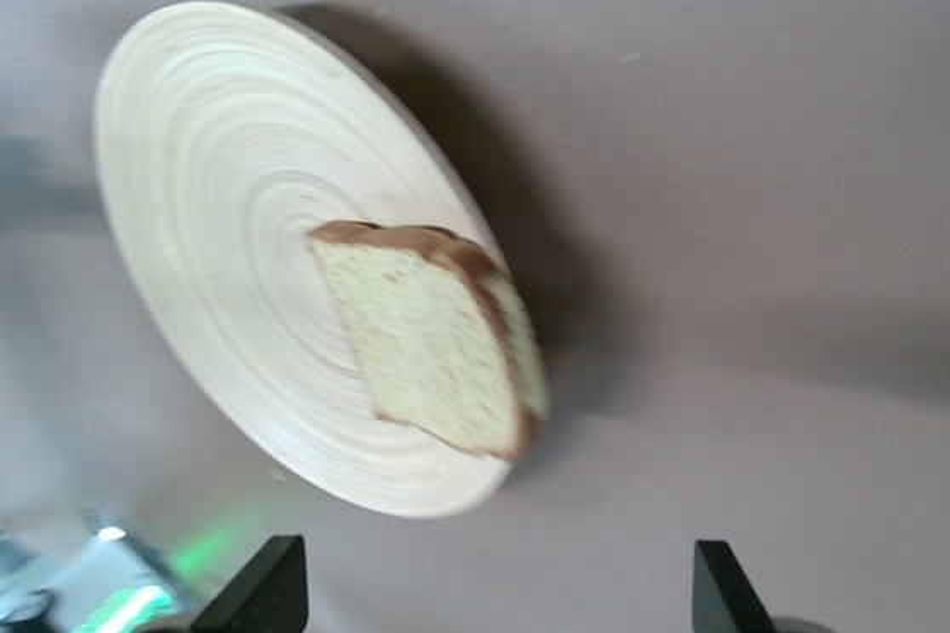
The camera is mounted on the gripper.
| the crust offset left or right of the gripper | left by 0.03m |
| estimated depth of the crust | 0.25m |
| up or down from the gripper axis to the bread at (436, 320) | up |
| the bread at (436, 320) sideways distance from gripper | left by 0.03m |
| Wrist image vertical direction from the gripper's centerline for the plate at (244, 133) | up |
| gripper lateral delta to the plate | left by 0.14m |
